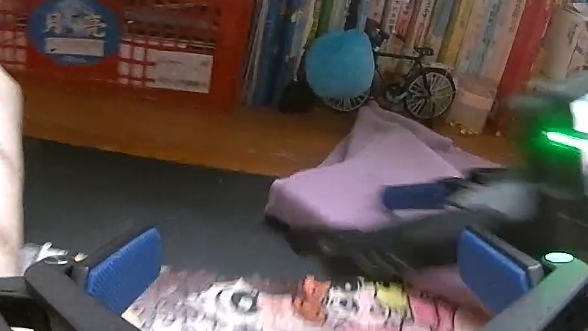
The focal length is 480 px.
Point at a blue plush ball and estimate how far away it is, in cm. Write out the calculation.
Location: (340, 58)
Edges: (304, 66), (374, 63)
Apparent size = √((374 - 304)² + (66 - 63)²) = 70 px
Real size ≈ 7.4 cm
Depth = focal length · real size / apparent size = 480 · 7.4 / 70 = 50.7 cm
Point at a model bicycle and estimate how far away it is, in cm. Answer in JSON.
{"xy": [426, 92], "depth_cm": 57.6}
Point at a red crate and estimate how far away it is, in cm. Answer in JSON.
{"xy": [176, 46], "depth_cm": 47.5}
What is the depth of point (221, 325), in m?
0.25
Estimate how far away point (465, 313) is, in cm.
29.6
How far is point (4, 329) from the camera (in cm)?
6.3
